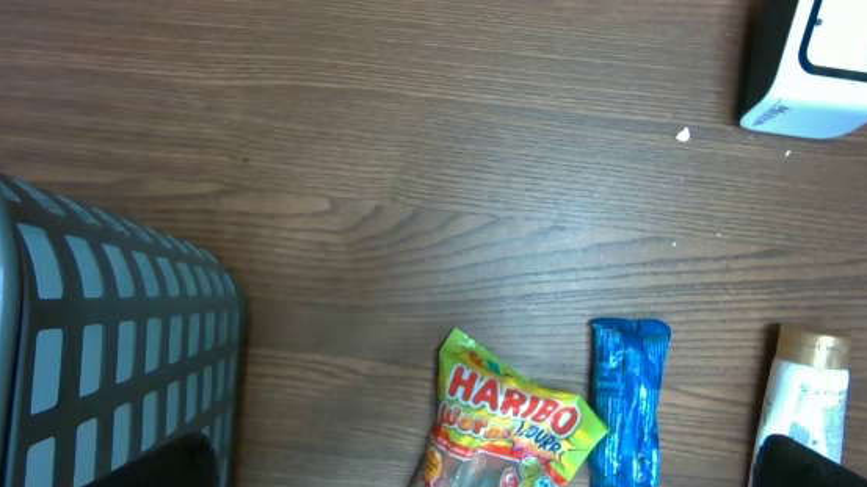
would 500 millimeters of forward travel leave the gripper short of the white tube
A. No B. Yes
A
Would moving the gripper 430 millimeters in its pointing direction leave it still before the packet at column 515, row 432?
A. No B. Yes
A
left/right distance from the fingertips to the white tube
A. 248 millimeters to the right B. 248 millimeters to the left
A
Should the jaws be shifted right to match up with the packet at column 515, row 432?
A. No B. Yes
B
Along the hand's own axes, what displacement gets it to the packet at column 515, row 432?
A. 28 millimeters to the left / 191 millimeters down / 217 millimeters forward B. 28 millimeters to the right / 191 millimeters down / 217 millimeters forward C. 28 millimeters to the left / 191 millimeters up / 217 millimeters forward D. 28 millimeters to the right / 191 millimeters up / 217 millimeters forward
B
